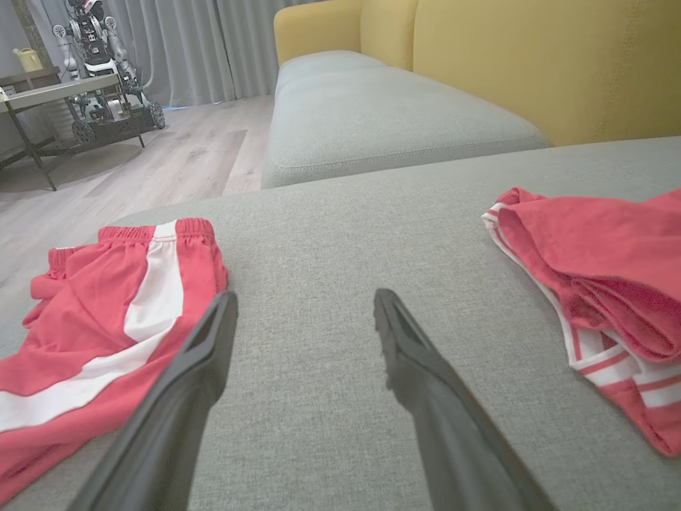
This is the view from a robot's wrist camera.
- Please report the distance between the lens and the wooden floor at x=63, y=213. (Unit: centimetres) Roughly is fine. Leave out the unit.
= 145
- Do you think the yellow sofa at x=559, y=57 or the spot at x=25, y=152 is closer to the camera?
= yellow sofa at x=559, y=57
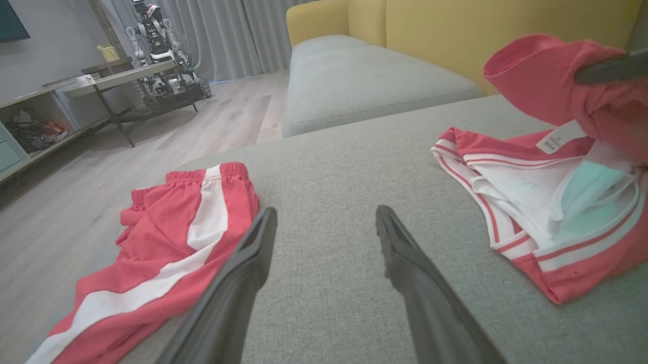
- Please report the distance between the lens and the yellow backrest at x=459, y=27. (Unit: centimetres) Roughly is fine. Leave out the unit.
= 75
- Do you think the garment at x=535, y=176 or the spot at x=204, y=166 is closer to the camera?
= garment at x=535, y=176
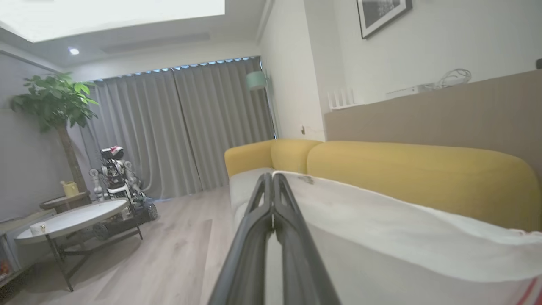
- Please report the distance between the lens and the curtains at x=178, y=127. (Unit: centimetres) Roughly is fine. Leave out the unit.
= 338
- Do you think the spot at x=209, y=56 or the spot at x=273, y=134 is closer to the camera?
= spot at x=209, y=56
